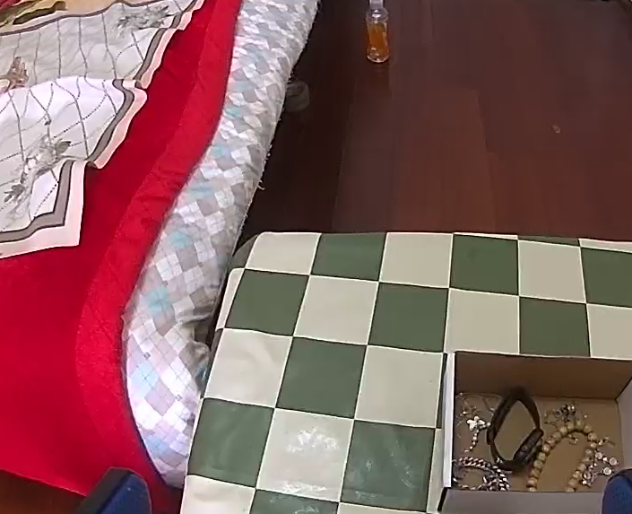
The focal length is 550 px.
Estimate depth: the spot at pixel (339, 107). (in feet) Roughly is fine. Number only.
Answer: 5
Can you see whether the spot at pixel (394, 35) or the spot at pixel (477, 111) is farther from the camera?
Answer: spot at pixel (394, 35)
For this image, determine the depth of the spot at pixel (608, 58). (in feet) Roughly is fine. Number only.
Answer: 5
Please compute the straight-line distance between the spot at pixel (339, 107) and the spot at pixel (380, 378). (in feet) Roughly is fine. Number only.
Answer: 4
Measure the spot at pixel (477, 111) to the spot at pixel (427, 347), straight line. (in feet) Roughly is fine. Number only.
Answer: 4
